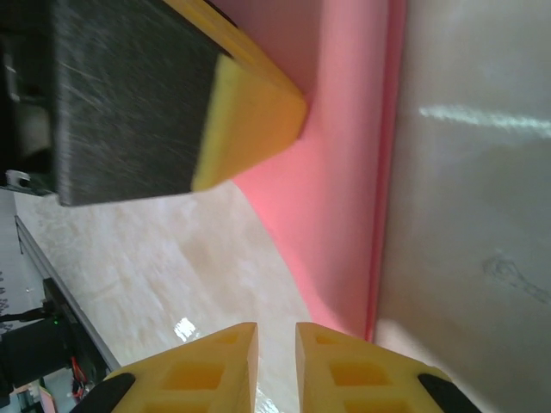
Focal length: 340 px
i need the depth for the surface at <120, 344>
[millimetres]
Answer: About 287 millimetres from the camera.
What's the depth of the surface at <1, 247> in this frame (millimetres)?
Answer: Its depth is about 574 millimetres.
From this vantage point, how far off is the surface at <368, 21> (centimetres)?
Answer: 8.5 centimetres.
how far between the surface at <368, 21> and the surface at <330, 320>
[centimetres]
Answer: roughly 8.9 centimetres
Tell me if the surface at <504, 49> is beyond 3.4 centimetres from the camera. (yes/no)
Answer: yes
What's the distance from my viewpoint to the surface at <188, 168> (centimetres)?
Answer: The depth is 7.3 centimetres.
